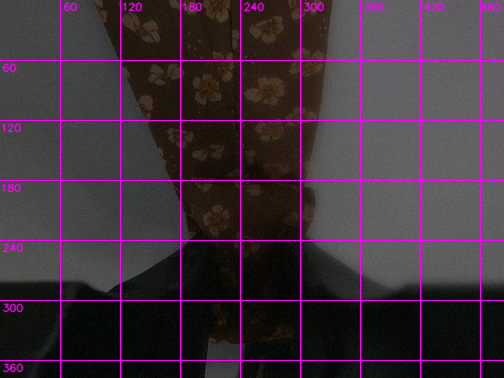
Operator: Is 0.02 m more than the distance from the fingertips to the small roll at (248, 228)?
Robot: Nope.
